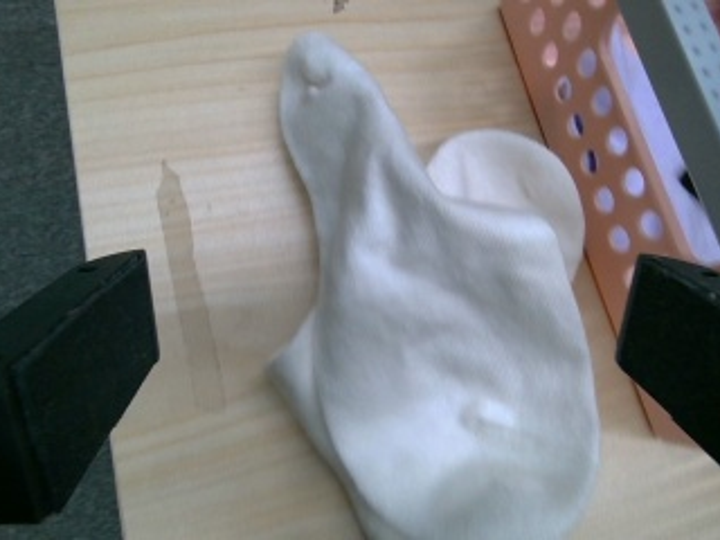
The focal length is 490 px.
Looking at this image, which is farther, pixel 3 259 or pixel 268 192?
pixel 3 259

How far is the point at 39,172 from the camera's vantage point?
80.7 cm

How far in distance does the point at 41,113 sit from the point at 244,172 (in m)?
0.857

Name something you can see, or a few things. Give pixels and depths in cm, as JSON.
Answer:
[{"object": "white cotton sock", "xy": [439, 338], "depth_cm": 16.1}]

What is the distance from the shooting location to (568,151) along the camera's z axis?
0.618 ft

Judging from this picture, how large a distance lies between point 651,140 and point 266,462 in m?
0.198

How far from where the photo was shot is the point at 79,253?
2.579ft

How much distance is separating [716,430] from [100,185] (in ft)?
0.604

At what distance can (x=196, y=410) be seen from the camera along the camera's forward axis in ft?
0.521

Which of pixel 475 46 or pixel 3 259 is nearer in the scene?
pixel 475 46

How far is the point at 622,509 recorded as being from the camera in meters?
0.173

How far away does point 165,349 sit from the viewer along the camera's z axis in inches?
6.36

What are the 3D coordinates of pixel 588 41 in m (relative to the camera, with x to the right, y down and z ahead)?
(0.077, -0.077, 0.165)

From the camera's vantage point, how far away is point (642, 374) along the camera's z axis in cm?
8.8

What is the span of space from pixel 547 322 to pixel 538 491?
2.10 inches

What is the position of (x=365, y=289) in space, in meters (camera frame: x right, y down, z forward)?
(0.002, 0.006, 0.159)

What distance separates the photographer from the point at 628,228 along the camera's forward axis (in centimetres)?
16.6
